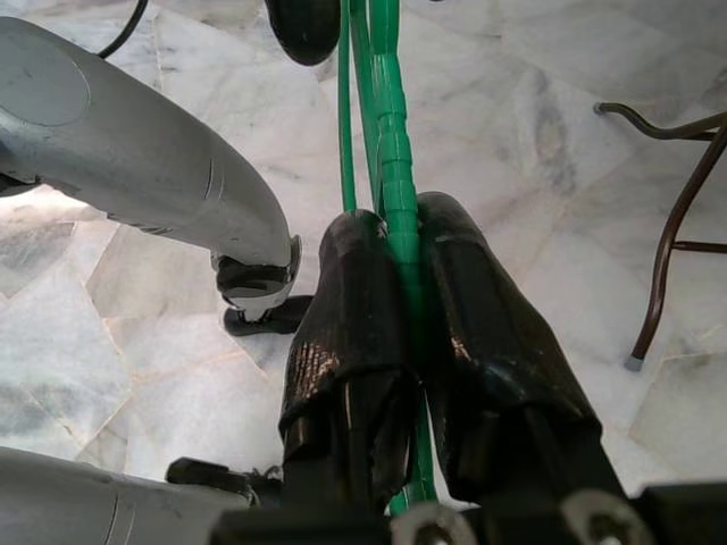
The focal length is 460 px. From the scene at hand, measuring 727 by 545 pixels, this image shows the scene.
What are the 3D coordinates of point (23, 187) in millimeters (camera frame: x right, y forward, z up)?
(-200, 274, 46)

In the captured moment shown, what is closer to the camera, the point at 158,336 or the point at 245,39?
the point at 158,336

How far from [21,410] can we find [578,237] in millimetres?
1089

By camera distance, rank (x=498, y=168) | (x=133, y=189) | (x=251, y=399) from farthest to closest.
1. (x=498, y=168)
2. (x=251, y=399)
3. (x=133, y=189)

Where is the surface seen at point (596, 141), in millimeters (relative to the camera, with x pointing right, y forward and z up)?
(520, 1022, 276)

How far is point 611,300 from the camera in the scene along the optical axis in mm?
871

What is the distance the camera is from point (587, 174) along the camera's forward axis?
0.987 m

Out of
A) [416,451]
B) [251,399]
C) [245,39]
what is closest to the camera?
[416,451]

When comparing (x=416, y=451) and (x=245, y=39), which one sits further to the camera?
(x=245, y=39)

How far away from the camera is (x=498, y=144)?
1.024m

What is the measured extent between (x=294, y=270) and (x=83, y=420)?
22.20 inches

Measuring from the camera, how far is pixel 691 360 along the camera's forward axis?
82.2 centimetres

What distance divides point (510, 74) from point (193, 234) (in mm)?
995

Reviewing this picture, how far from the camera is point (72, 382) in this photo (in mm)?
841

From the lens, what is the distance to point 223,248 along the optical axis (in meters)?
0.411

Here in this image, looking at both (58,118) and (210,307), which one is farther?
(210,307)

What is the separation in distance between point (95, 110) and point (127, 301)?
28.74 inches

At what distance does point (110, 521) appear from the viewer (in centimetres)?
26.1

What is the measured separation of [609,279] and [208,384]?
774 mm

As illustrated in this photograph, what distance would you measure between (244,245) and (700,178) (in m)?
0.746

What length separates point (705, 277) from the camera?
887 mm

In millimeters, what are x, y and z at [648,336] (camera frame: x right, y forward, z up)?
(487, 785, -120)

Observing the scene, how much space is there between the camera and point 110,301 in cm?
90.6
